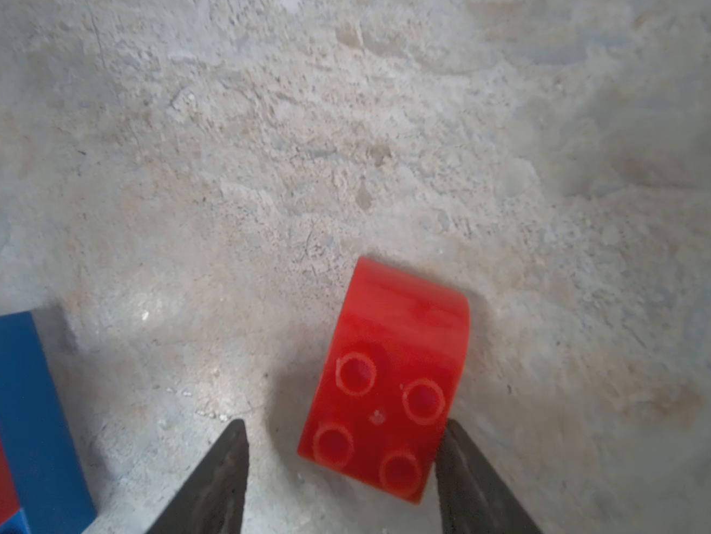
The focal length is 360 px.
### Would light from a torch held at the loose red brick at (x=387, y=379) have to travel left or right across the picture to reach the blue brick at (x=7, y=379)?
Left.

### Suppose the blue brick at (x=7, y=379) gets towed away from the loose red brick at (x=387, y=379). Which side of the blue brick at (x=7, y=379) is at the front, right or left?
Left.

